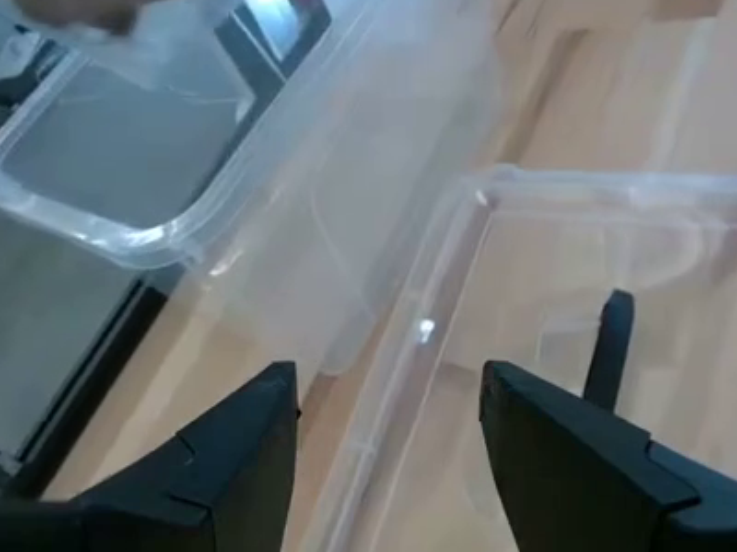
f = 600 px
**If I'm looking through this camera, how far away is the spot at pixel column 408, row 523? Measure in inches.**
10.4

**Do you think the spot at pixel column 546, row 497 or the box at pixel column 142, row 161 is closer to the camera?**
spot at pixel column 546, row 497

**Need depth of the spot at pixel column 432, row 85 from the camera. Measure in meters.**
0.334

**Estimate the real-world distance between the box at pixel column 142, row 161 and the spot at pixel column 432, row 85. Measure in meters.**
0.180

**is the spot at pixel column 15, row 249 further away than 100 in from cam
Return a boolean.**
false

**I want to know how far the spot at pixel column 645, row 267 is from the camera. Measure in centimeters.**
28.9

